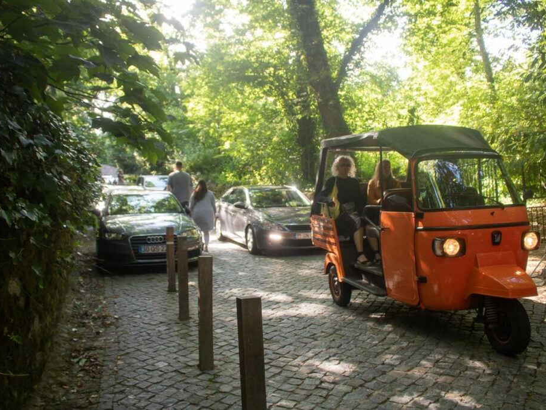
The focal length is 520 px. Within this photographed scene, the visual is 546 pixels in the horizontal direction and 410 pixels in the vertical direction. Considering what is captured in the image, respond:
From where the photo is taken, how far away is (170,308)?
777cm

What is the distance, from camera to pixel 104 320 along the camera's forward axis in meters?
7.20

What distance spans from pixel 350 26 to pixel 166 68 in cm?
1491

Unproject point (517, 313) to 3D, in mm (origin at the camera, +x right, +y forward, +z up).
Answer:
(2362, 5059, -1048)

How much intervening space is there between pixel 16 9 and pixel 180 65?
1637mm

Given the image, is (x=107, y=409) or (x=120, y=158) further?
(x=120, y=158)

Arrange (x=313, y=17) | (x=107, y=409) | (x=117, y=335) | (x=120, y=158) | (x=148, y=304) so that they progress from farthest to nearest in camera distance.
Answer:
(x=120, y=158) → (x=313, y=17) → (x=148, y=304) → (x=117, y=335) → (x=107, y=409)

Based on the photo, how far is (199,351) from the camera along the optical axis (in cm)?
520

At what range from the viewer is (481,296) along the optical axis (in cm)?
539

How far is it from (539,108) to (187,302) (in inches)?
293

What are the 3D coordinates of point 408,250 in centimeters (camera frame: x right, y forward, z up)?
(147, 569, -49)

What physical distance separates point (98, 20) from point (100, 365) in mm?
3516

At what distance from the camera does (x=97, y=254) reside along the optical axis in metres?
10.9

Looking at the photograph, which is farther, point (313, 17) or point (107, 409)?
point (313, 17)

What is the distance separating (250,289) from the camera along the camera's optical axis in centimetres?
890

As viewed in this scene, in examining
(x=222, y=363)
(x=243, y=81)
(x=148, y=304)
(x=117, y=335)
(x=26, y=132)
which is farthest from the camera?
(x=243, y=81)

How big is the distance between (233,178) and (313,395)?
23.8 metres

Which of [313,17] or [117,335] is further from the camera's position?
[313,17]

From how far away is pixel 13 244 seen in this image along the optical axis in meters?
3.70

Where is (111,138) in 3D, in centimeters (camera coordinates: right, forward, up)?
(-123, 398, 50)

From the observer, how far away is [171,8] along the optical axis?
15.2ft

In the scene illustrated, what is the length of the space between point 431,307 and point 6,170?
4.23m

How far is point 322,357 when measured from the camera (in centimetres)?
541
